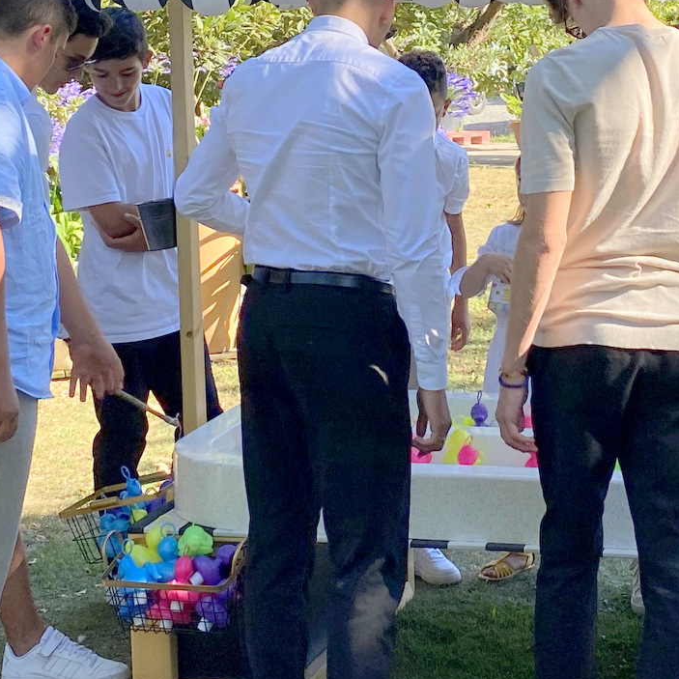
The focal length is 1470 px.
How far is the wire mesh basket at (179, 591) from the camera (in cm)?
383.6
